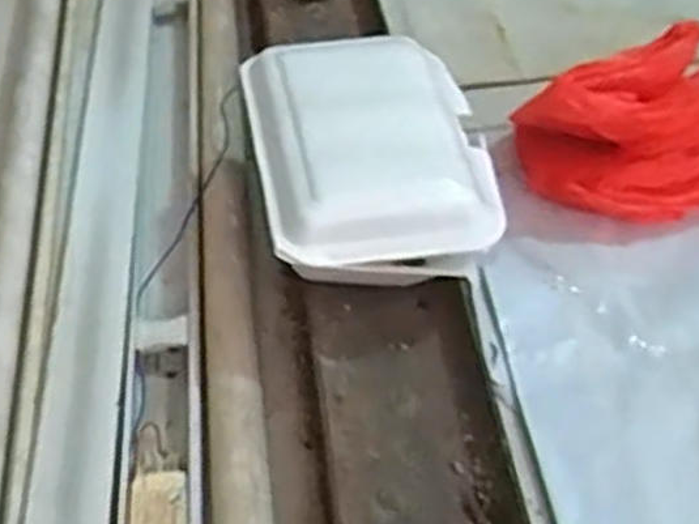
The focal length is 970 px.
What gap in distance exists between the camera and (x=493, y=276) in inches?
24.46

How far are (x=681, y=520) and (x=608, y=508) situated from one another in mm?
38

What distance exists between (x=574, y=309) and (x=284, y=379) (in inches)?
7.35

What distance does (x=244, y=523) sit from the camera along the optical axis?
49.9cm

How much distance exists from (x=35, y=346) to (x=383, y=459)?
0.21m

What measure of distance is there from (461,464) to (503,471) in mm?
23

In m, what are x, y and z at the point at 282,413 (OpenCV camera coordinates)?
(-0.040, 0.090, 0.583)

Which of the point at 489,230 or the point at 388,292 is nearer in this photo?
the point at 489,230

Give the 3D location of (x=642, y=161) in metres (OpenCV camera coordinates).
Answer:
(0.190, -0.065, 0.628)

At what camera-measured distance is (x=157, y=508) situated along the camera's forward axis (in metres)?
0.52

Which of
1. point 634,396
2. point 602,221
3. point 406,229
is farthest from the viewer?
point 602,221

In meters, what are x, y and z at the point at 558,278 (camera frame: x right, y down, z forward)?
(0.135, 0.011, 0.626)

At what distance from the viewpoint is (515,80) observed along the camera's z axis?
30.74 inches

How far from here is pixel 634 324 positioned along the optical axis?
1.978 ft

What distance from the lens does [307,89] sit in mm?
588

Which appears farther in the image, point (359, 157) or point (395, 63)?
point (395, 63)

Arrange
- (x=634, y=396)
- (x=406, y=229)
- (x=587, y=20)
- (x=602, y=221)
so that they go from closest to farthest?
(x=406, y=229) → (x=634, y=396) → (x=602, y=221) → (x=587, y=20)

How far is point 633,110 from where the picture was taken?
1.982 ft

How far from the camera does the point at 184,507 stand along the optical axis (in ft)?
1.70

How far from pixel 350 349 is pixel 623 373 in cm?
16.6

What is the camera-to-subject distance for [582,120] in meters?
0.61

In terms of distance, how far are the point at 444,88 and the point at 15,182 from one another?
299 millimetres

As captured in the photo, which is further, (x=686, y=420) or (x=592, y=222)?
(x=592, y=222)
